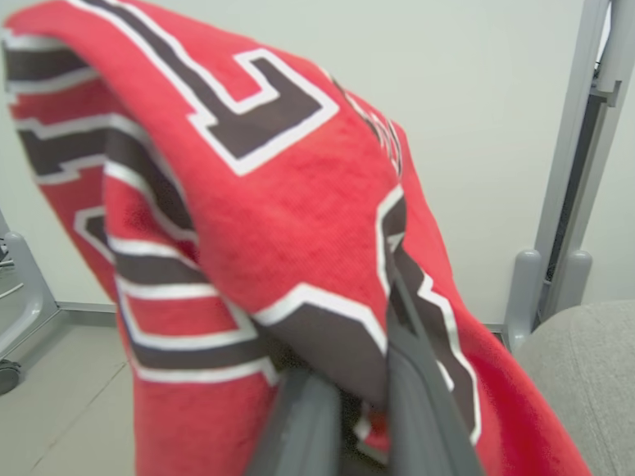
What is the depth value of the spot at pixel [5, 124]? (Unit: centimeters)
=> 71.0
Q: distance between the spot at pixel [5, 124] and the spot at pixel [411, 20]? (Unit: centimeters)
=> 66.9
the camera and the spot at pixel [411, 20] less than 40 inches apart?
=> yes
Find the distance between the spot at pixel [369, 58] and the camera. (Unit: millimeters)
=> 538
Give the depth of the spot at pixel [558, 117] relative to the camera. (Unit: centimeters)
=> 51.5
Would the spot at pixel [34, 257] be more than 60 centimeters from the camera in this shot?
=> yes
